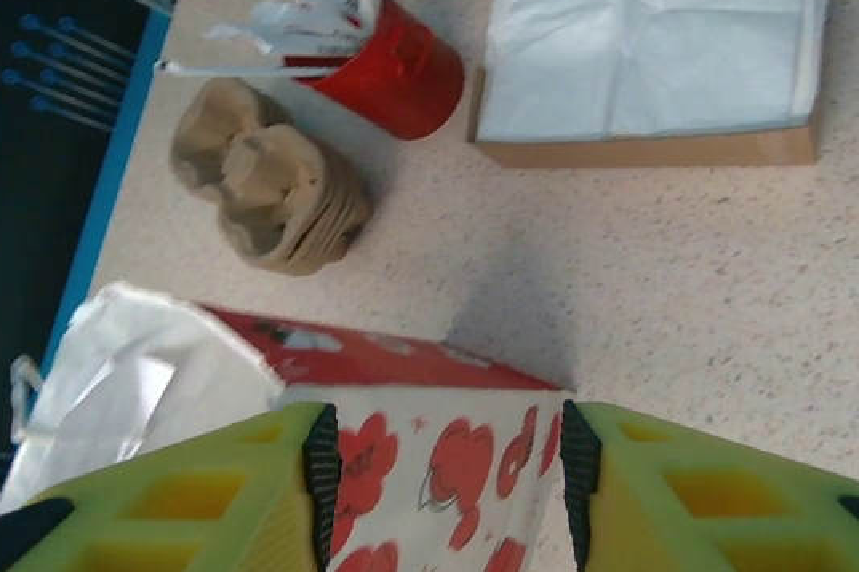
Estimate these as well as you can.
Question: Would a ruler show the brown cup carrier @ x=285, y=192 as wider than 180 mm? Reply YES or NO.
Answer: NO

